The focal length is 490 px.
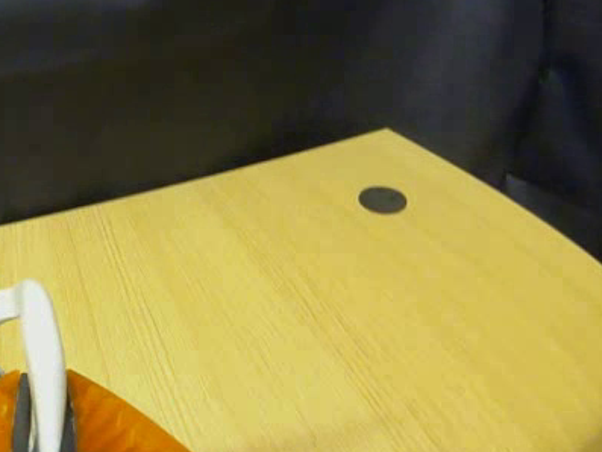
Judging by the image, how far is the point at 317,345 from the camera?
0.35 meters

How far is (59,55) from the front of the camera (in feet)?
1.23

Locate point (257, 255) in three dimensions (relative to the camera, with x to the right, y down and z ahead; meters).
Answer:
(-0.038, 0.029, 0.429)

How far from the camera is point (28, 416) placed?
10.1 cm

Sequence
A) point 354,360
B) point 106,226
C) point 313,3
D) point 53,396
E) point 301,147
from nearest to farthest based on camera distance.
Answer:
point 53,396 < point 354,360 < point 106,226 < point 313,3 < point 301,147

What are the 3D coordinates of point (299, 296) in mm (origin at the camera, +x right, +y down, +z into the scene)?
(1, 62, 391)

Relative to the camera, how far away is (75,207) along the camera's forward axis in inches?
18.88

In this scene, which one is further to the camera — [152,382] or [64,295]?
[64,295]

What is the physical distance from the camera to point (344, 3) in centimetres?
55.1

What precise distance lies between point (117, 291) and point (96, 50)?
0.831ft

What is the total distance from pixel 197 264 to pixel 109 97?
8.05 inches

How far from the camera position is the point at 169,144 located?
50.3cm

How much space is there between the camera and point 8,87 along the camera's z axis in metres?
0.36

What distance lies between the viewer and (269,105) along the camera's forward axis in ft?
1.82

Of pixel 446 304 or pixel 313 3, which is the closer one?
pixel 446 304

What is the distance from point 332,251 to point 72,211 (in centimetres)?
26.9

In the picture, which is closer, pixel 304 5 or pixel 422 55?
pixel 304 5

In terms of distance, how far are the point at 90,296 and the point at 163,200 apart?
0.16 meters

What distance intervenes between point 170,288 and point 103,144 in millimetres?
195

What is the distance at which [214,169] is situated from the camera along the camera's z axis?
0.56 m

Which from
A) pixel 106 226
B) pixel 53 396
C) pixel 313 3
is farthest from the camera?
pixel 313 3

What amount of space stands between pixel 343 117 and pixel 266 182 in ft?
0.59

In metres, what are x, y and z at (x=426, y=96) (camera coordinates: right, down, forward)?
(0.197, -0.192, 0.669)
